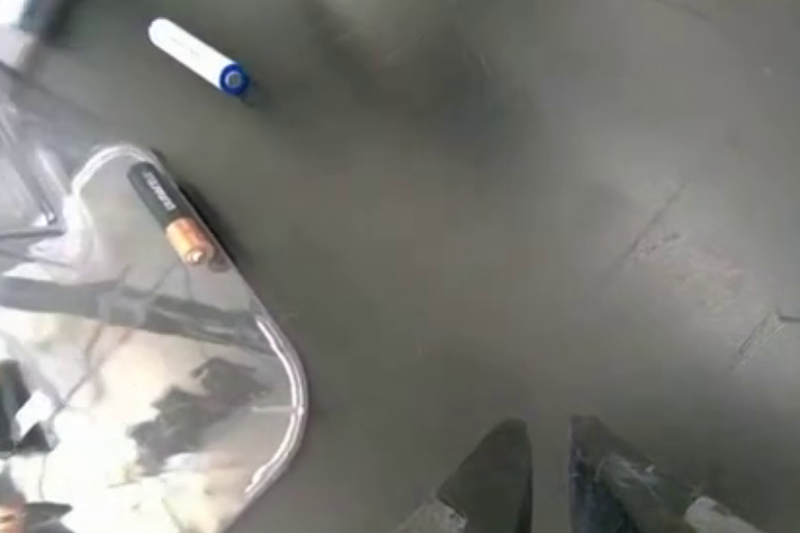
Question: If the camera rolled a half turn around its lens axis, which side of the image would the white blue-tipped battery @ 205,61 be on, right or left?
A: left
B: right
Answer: B

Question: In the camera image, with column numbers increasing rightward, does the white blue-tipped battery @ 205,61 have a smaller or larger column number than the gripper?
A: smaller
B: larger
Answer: A

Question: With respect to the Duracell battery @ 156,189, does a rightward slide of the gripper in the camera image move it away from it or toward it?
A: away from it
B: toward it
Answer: A

